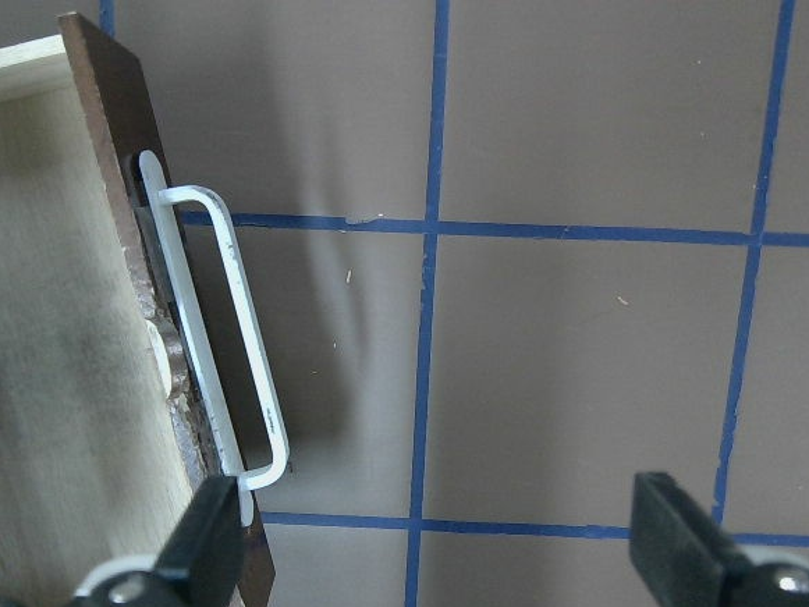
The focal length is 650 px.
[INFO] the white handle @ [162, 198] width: 3.6 cm.
